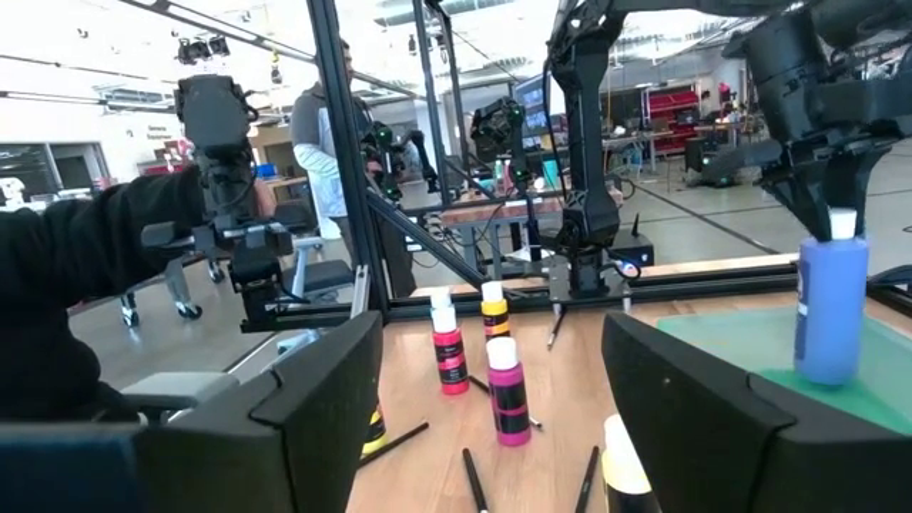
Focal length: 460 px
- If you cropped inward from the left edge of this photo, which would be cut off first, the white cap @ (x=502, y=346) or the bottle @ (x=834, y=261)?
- the white cap
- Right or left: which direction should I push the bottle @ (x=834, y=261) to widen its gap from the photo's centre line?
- right
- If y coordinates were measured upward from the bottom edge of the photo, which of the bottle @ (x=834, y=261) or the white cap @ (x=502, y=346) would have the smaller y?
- the white cap
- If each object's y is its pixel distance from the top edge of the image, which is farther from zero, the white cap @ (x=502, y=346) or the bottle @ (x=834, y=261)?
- the white cap
